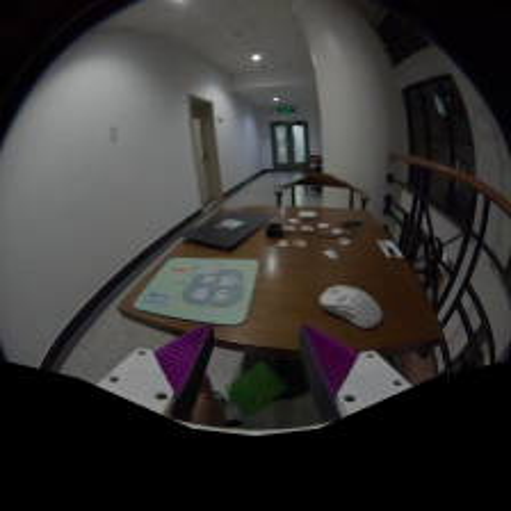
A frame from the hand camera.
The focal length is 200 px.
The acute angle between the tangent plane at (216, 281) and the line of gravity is 89°.
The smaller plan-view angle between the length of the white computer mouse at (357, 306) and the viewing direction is 45°.
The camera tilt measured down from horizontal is 31°.
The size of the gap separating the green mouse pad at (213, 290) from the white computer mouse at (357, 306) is 132 millimetres.
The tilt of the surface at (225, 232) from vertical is 88°.
